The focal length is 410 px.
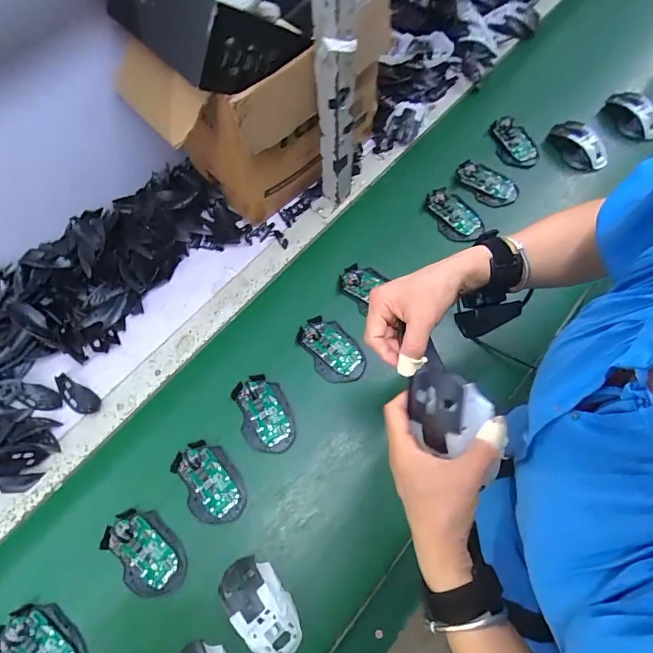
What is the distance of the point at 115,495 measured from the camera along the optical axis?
21.95 inches

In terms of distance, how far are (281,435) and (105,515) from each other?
25.2cm

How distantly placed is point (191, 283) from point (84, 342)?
0.612 ft

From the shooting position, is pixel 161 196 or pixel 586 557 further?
pixel 161 196

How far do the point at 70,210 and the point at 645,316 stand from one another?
112.3 cm

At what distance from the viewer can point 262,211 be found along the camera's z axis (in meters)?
0.736

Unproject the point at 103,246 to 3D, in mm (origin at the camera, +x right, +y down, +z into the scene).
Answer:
(-354, -127, 657)

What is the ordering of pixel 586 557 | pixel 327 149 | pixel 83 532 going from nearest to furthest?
pixel 586 557, pixel 83 532, pixel 327 149

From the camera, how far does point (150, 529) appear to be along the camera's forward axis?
53.8 centimetres

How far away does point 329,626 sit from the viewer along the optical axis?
1.651ft

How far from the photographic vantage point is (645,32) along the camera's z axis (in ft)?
3.235

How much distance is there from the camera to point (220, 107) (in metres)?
0.518

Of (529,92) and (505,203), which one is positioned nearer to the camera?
(505,203)

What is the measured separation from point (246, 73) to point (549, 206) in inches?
22.57

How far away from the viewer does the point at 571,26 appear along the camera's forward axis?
92.9 centimetres

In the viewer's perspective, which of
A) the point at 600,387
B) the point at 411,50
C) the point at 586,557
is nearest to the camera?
the point at 586,557

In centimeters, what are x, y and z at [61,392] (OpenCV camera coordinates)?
(-39.9, 9.9, 62.3)

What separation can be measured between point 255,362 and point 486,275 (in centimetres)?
36.0

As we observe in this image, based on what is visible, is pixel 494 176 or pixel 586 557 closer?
pixel 586 557

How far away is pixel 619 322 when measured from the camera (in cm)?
25.3

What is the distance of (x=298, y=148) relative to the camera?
0.637 meters

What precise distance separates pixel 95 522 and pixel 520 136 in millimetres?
944

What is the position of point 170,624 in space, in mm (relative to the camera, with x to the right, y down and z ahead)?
(-190, 362, 502)
